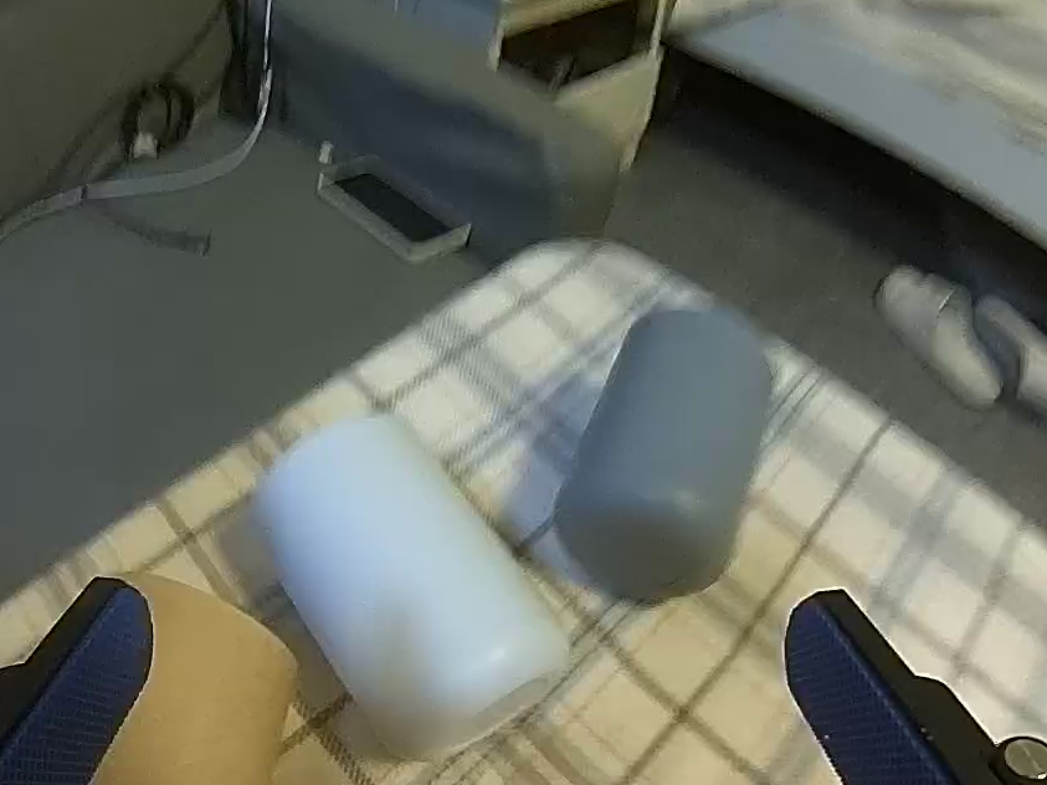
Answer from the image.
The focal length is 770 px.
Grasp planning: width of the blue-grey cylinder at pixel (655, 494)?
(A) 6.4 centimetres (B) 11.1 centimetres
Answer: (A)
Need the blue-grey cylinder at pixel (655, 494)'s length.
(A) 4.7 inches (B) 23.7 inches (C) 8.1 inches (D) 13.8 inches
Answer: (A)
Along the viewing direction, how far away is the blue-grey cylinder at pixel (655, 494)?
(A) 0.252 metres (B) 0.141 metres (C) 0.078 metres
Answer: (A)
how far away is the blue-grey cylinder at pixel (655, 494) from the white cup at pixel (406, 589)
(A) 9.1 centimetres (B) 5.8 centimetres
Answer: (A)
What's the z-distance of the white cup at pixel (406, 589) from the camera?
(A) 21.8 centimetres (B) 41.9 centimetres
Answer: (A)
